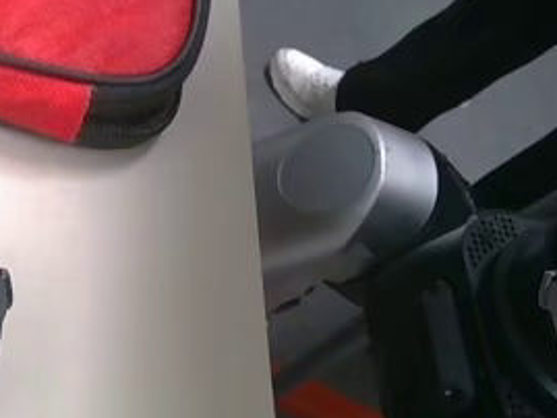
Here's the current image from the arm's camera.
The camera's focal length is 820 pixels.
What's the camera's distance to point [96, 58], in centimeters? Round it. 25 centimetres
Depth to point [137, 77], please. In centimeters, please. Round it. 24 centimetres
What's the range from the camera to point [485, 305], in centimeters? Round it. 38 centimetres
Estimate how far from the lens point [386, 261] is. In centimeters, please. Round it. 46 centimetres
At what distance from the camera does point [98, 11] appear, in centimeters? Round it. 25 centimetres
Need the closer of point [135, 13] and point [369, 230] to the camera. Point [135, 13]
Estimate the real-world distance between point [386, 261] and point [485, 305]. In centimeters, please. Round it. 9 centimetres
